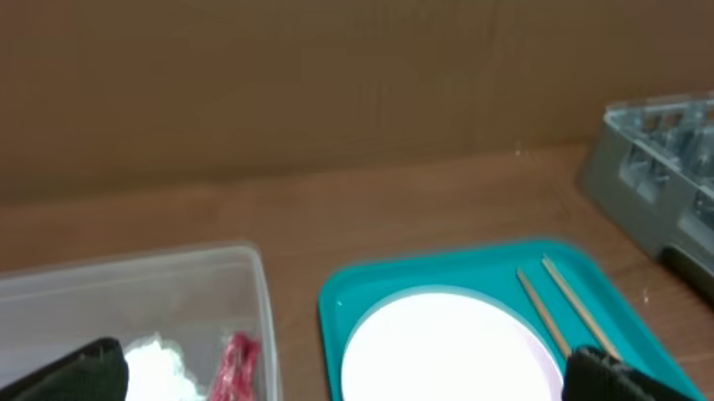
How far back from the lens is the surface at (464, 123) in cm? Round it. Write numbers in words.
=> Sixty-seven centimetres.
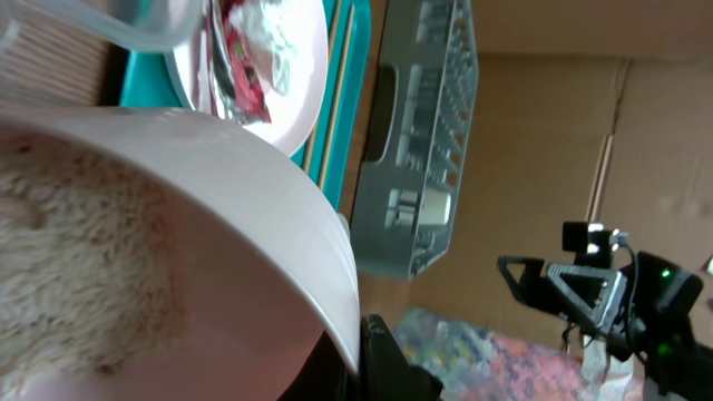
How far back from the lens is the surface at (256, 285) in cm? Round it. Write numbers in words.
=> Eleven centimetres.
